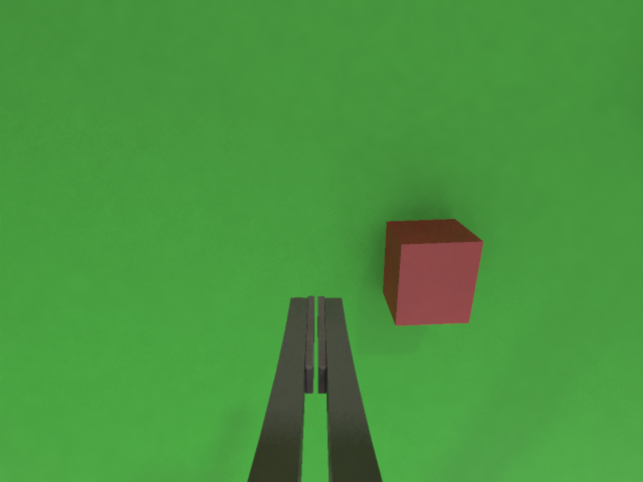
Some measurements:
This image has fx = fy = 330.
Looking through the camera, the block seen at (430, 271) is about 177mm away.
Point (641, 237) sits 215mm from the camera.
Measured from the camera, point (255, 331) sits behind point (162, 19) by 73mm.
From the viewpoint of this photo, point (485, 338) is 243mm away.
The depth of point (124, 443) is 273mm.
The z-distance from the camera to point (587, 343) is 248mm.
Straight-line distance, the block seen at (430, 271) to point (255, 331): 129mm.
